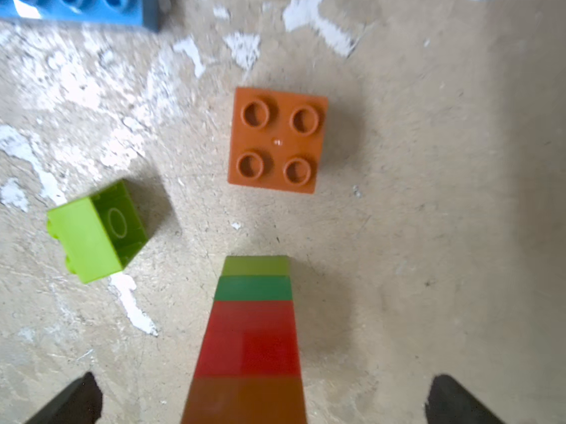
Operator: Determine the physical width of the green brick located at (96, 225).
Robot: 1.4 in.
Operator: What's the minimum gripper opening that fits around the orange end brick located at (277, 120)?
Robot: 1.2 in.
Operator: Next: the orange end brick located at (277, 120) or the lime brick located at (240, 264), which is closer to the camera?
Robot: The orange end brick.
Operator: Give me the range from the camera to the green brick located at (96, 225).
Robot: 5.3 in.
